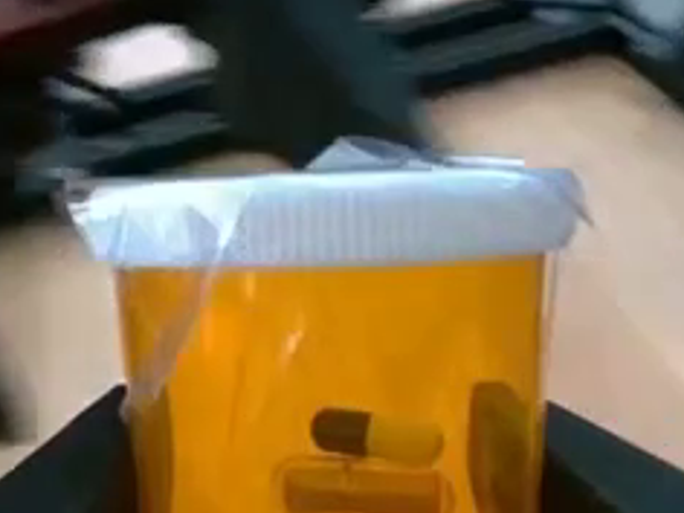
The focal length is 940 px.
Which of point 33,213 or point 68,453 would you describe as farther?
point 33,213

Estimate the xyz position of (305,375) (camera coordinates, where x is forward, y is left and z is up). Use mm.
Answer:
(82, 3, -10)

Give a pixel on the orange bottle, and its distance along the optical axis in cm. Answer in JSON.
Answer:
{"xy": [337, 511], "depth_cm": 8.3}

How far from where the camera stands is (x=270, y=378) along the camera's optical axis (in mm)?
82

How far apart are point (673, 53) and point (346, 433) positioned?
46.5 centimetres

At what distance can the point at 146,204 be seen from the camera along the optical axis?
8.4 centimetres

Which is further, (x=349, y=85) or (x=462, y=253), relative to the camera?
(x=349, y=85)

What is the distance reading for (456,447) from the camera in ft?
0.275

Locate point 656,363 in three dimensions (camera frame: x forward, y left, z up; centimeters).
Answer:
(36.8, -11.8, -4.1)

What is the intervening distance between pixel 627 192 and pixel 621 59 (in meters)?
0.128

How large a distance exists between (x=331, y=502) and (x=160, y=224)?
2.9 cm

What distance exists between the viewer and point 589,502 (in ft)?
0.267

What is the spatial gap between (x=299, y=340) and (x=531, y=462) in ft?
0.081

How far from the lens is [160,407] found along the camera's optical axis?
85 millimetres

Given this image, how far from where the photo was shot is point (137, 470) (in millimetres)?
85

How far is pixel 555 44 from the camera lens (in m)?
0.546

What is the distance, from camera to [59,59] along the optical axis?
175 millimetres
